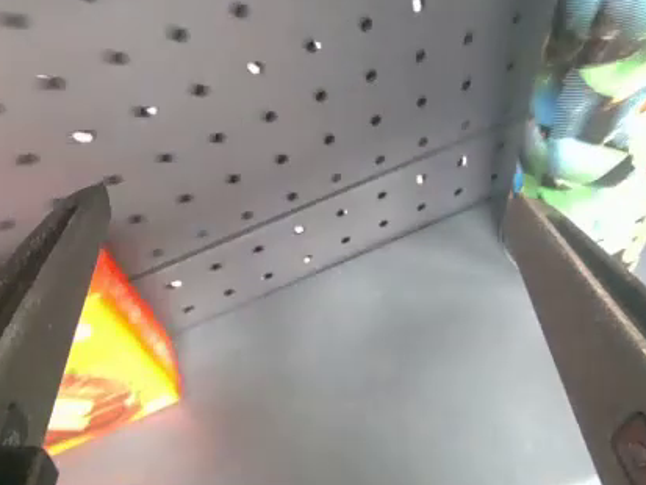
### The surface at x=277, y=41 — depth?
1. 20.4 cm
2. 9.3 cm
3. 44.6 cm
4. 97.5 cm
1

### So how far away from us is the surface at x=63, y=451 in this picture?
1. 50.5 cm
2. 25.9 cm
2

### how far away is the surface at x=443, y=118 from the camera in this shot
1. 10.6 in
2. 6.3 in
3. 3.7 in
1

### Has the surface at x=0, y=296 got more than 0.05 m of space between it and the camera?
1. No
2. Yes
2

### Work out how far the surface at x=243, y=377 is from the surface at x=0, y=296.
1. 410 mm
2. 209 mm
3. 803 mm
2

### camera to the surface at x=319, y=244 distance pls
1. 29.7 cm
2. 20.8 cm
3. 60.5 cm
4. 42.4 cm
1

